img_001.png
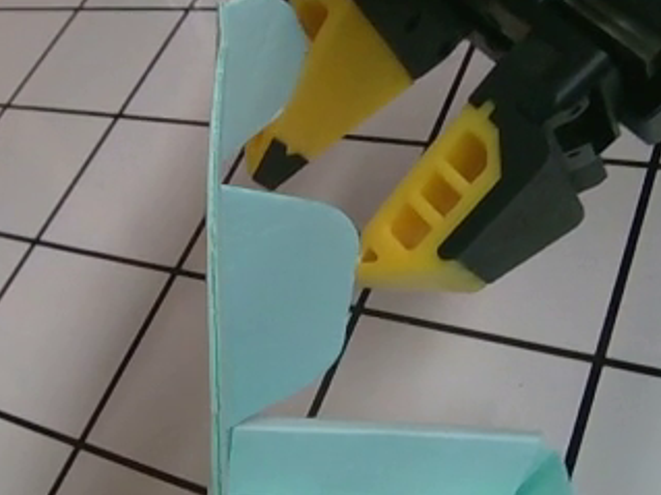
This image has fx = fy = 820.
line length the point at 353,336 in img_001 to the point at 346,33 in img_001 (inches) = 6.4
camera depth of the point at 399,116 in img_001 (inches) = 17.2
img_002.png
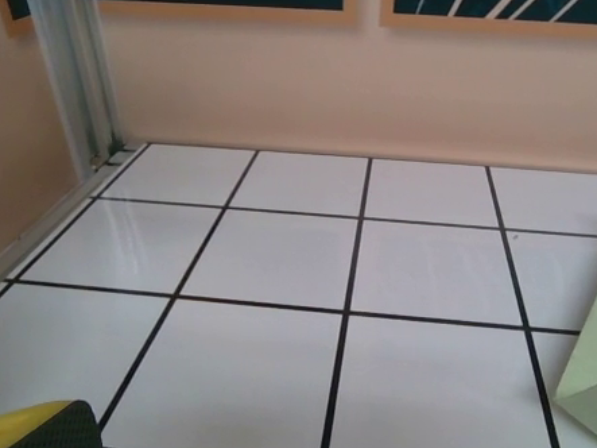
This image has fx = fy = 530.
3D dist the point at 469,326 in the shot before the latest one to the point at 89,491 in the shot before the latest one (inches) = 7.0
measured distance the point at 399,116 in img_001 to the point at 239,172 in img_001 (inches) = 3.5
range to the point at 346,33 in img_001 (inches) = 9.2
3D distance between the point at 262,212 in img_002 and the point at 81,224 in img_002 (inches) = 4.9
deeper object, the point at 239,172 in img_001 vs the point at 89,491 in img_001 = point at 239,172 in img_001
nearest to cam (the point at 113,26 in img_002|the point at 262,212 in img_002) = point at 262,212 in img_002
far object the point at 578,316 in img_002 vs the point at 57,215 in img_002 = point at 57,215 in img_002
